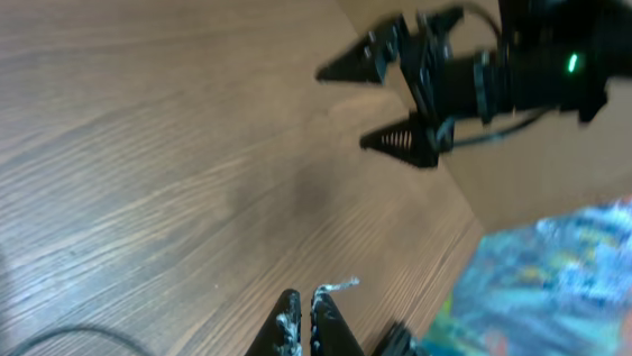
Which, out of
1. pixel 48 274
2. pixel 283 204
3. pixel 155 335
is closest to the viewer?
pixel 48 274

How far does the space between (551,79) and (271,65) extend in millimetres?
491

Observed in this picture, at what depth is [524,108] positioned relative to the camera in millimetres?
283

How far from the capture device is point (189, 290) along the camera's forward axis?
0.43 meters

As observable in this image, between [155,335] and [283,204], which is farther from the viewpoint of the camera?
[283,204]

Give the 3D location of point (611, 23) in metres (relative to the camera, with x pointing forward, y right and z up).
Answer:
(0.233, 0.188, 0.099)

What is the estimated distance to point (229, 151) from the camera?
0.54m

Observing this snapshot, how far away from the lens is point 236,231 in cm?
49.9

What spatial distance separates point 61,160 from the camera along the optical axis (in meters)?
0.41

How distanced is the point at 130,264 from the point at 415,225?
1.701 feet

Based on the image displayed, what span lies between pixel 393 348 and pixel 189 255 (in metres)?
0.33

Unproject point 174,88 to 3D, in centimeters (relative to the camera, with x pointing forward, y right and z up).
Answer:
(52.8, -20.7, 13.1)

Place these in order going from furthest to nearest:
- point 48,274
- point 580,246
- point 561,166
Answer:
point 580,246 > point 561,166 > point 48,274

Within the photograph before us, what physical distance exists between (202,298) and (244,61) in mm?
395

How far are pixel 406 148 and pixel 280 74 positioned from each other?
0.37m

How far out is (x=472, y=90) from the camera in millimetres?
290

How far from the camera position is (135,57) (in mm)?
509

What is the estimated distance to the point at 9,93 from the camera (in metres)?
0.40

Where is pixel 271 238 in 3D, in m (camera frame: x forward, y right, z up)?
(0.527, -0.065, -0.088)

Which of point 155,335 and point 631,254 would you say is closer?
point 155,335

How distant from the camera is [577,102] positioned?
26.6 centimetres

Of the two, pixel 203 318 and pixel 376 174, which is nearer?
pixel 203 318

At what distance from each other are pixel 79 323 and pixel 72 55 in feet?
1.07
